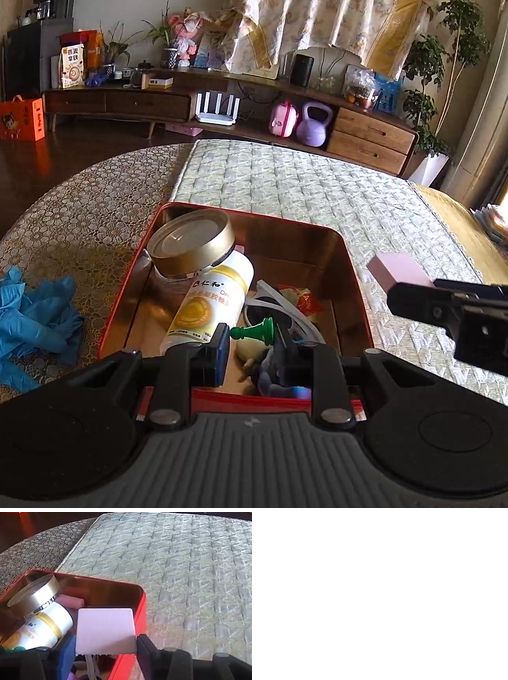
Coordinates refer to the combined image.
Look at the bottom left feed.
Question: Which sits in front relative to the camera, the pale pink rectangular block at (105,631) or the red tin at (140,607)?
Answer: pale pink rectangular block

Question: How wide is the pale pink rectangular block at (105,631), so I know how far to open the claw in cm?
Answer: 3.7

